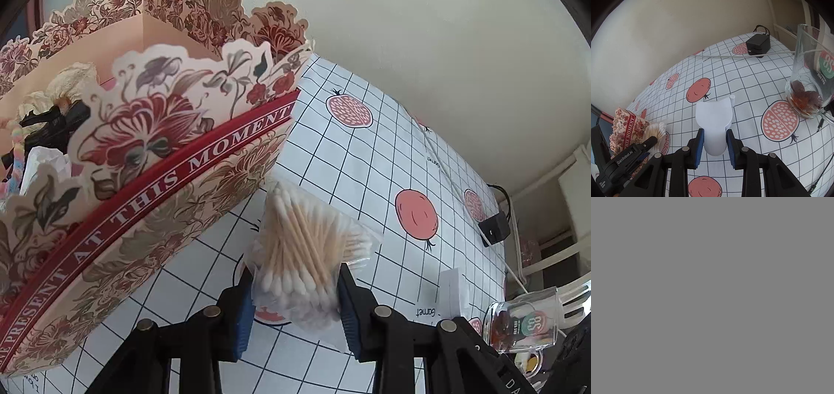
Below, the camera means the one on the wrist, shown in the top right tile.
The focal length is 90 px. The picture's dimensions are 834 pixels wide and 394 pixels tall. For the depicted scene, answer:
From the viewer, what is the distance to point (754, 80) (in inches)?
6.38

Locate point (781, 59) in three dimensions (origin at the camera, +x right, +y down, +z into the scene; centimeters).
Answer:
(15.4, -10.8, 15.2)

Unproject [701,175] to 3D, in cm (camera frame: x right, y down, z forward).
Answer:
(-2.1, 11.9, 12.8)

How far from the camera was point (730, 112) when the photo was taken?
12.1 centimetres

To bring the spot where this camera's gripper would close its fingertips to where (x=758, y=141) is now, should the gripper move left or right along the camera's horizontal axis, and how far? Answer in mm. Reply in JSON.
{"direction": "right", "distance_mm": 64}

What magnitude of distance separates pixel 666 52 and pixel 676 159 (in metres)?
0.456

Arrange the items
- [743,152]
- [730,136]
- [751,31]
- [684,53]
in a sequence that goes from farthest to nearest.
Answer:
[684,53]
[751,31]
[730,136]
[743,152]

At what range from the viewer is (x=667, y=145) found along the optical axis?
18.6 centimetres

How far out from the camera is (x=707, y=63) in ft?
0.827

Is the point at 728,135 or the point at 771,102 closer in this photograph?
the point at 728,135

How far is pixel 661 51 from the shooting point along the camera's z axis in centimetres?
33.2

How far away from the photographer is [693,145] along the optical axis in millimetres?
83

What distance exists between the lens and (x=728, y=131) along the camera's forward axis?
0.105 metres

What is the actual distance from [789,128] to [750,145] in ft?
0.219

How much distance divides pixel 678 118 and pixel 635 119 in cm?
12.6

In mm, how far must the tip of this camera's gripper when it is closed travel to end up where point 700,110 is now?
37

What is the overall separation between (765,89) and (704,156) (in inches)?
6.26

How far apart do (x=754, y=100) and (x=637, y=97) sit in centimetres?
67.2

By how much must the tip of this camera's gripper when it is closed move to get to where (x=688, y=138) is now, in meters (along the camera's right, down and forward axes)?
(-0.050, 0.026, 0.041)

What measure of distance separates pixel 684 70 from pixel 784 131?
1.053ft

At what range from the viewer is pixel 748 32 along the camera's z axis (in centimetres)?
28.6

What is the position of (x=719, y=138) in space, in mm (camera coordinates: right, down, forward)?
(7, 39, 107)

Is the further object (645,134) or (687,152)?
(645,134)

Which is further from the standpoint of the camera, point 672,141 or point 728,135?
point 672,141

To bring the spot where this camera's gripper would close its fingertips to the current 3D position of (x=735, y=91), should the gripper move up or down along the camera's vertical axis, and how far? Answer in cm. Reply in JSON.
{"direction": "up", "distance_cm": 6.4}

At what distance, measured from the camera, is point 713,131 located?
0.112m

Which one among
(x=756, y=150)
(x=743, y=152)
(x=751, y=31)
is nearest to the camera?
(x=743, y=152)
